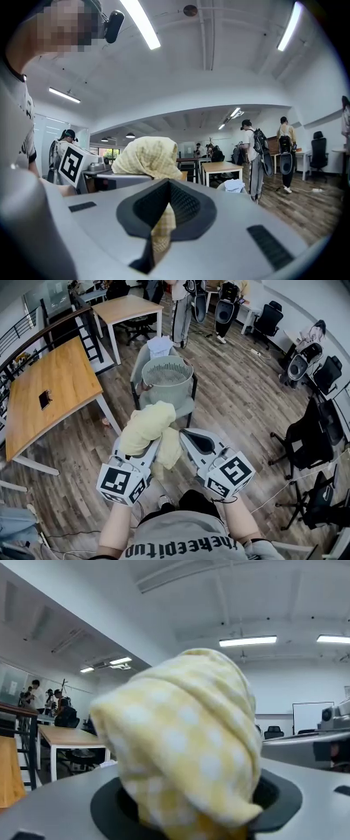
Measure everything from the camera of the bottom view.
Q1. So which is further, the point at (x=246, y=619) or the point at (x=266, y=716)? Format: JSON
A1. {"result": "point at (x=266, y=716)"}

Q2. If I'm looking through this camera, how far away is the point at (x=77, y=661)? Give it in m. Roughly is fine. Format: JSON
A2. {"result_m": 4.9}

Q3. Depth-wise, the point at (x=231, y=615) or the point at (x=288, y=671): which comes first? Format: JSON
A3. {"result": "point at (x=231, y=615)"}

